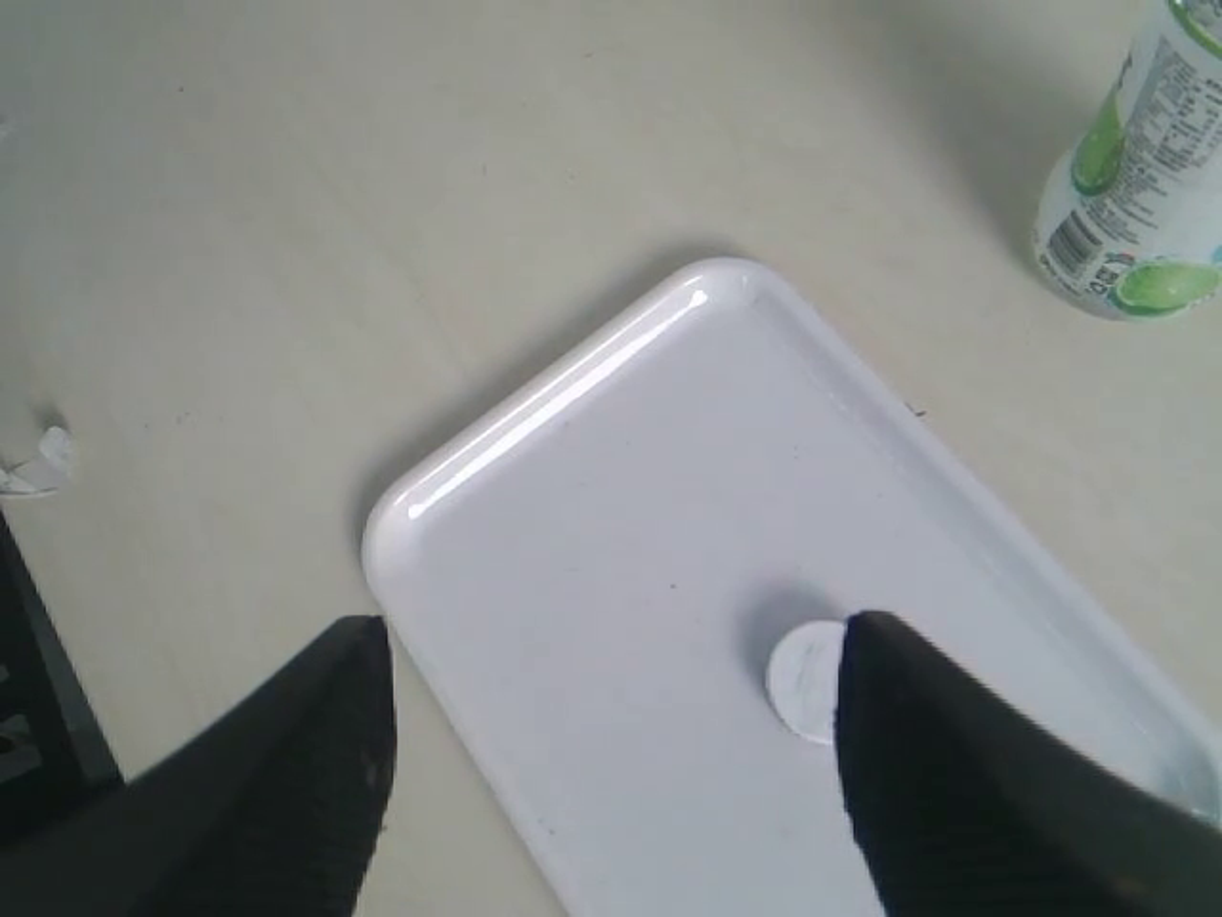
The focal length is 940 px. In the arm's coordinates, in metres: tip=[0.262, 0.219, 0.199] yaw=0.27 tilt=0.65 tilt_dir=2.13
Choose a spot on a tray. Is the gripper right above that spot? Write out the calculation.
Tray: at (592, 572)
Spot straight below the gripper: (730, 681)
Offset right in the image ≈ -0.051 m
Offset up in the image ≈ 0.038 m
Image right, in the arm's axes = (cos(yaw), sin(yaw)) = (cos(0.27), sin(0.27)) = (0.964, 0.267)
Image up, in the arm's axes = (-sin(yaw), cos(yaw)) = (-0.267, 0.964)
Move = offset right * image right + offset up * image up = -0.051 * (0.964, 0.267) + 0.038 * (-0.267, 0.964) = (-0.059, 0.023) m
Target = tip + move = (0.262, 0.219) + (-0.059, 0.023) = (0.203, 0.242) m
Distance to move = sqrt((-0.059)^2 + 0.023^2) = 0.063 m
Lined up (within 0.02 m)? 0.063 >= 0.02, so no
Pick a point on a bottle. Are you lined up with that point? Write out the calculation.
Bottle: at (1127, 237)
Spot straight below the gripper: (730, 681)
Offset right in the image ≈ 0.127 m
Offset up in the image ≈ 0.136 m
Image right, in the arm's axes = (cos(yaw), sin(yaw)) = (cos(0.27), sin(0.27)) = (0.964, 0.267)
Image up, in the arm's axes = (-sin(yaw), cos(yaw)) = (-0.267, 0.964)
Move = offset right * image right + offset up * image up = 0.127 * (0.964, 0.267) + 0.136 * (-0.267, 0.964) = (0.086, 0.165) m
Target = tip + move = (0.262, 0.219) + (0.086, 0.165) = (0.348, 0.384) m
Distance to move = sqrt(0.086^2 + 0.165^2) = 0.186 m
Lined up (within 0.02 m)? 0.186 >= 0.02, so no
